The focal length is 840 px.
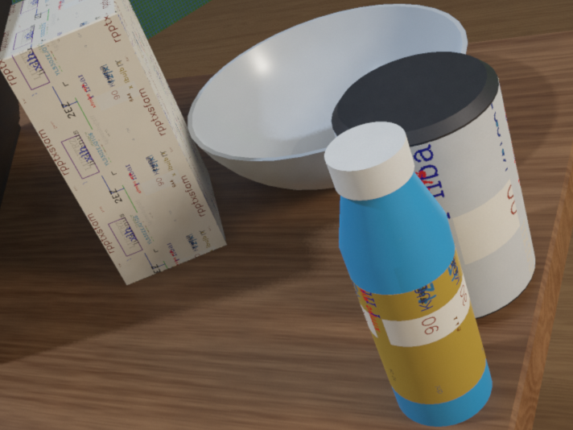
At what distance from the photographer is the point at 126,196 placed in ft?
1.586

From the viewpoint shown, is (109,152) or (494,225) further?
(109,152)

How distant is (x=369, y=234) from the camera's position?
30.3 cm

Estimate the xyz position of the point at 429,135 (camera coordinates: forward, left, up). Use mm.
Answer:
(337, -57, 32)

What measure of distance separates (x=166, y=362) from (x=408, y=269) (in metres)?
0.188

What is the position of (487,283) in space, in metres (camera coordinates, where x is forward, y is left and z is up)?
(0.382, -0.091, -0.031)

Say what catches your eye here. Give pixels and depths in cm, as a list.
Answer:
- bowl (306,88): 60.3 cm
- bottle (407,277): 30.8 cm
- box (112,126): 45.9 cm

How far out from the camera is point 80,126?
0.455 metres

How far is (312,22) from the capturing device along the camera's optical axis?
600mm

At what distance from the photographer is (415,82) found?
0.369 metres

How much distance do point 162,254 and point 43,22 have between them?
150mm

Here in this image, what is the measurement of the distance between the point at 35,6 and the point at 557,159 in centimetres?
31.2

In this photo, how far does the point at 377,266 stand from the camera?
1.007 feet

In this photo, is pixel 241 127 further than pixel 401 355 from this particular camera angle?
Yes

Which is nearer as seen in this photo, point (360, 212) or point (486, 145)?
point (360, 212)

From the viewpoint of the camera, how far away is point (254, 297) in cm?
46.6

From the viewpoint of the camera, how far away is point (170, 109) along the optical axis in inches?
19.81

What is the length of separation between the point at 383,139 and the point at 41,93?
0.220 metres
